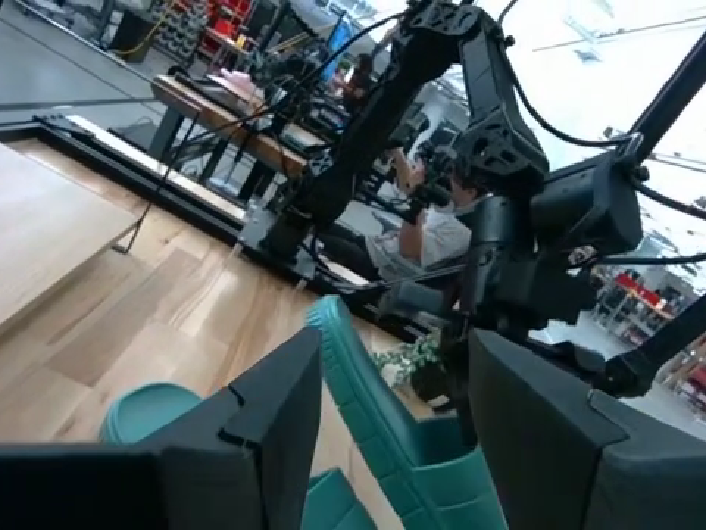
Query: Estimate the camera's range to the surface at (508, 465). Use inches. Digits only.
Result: 3.2
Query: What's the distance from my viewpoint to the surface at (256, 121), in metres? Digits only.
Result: 1.860
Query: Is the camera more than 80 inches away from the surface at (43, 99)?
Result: yes
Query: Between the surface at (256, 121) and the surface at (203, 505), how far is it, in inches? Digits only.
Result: 76.3
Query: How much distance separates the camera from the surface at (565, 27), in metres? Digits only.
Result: 4.212
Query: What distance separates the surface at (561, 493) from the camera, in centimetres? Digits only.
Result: 6.4
